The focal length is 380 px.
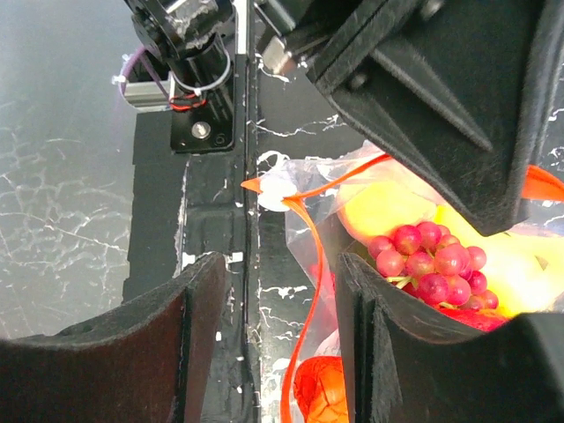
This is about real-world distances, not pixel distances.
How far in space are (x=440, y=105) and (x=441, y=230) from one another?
0.17 metres

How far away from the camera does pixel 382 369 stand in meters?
0.08

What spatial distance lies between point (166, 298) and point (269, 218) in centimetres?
28.8

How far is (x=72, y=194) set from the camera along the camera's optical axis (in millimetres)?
416

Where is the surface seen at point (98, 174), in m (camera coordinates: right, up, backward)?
(-0.198, 0.040, -0.420)

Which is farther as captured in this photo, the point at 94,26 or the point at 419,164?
the point at 94,26

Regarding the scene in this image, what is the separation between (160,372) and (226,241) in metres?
0.30

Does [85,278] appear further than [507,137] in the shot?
Yes

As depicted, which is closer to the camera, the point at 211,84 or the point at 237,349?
the point at 237,349

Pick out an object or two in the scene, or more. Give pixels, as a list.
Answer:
- zipper (318,278)

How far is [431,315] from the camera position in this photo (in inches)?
3.19

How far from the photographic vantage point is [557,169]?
36.2 cm

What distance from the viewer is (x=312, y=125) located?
1.342ft

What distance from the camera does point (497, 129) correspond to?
10.6cm

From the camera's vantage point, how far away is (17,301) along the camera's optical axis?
38.6 centimetres

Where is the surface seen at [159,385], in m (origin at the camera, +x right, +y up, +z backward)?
(-0.025, -0.036, -0.079)

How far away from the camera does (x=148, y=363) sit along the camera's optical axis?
0.237 ft

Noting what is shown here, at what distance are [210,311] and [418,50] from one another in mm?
101
